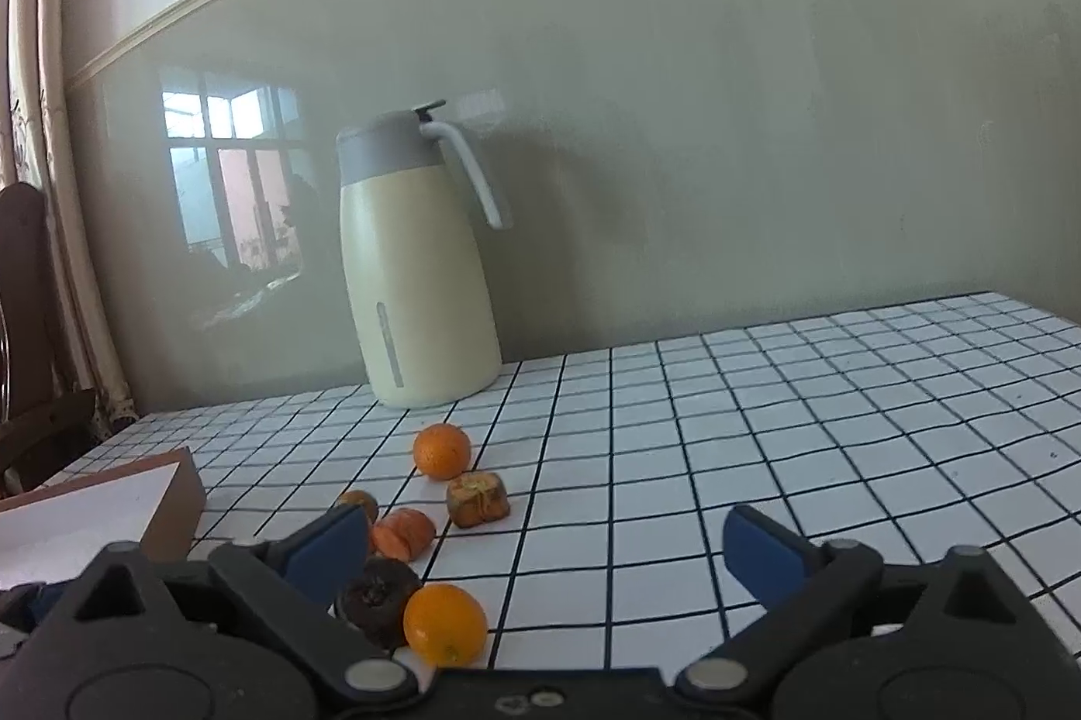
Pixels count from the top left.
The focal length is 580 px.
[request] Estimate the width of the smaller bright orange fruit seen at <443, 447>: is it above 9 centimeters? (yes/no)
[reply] no
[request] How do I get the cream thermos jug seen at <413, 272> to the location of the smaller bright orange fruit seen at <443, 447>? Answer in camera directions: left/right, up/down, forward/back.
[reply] right 4.9 centimeters, down 13.6 centimeters, back 11.6 centimeters
